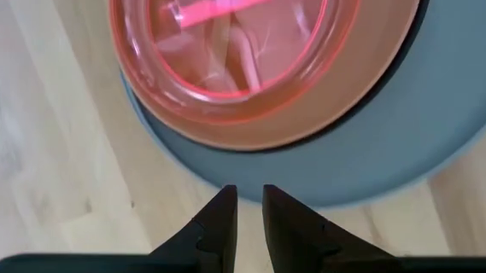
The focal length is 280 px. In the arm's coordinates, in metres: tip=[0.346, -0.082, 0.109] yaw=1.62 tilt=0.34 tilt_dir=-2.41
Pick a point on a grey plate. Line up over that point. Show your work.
Grey plate: pixel (430, 112)
Going straight down, the gripper lands at: (268, 167)
Gap right in the image ≈ 0.103 m
Gap up in the image ≈ 0.039 m
Image right, in the arm's axes = (cos(yaw), sin(yaw)) = (cos(1.62), sin(1.62)) = (-0.049, 0.999)
Image up, in the arm's axes = (-sin(yaw), cos(yaw)) = (-0.999, -0.049)
Move = gap right * image right + gap up * image up = 0.103 * (-0.049, 0.999) + 0.039 * (-0.999, -0.049) = (-0.044, 0.101) m
Target = tip + move = (0.346, -0.082) + (-0.044, 0.101) = (0.302, 0.019) m
Distance to move = sqrt((-0.044)^2 + 0.101^2) = 0.110 m
Lined up before the move (within 0.02 m)? 0.110 >= 0.02, so no
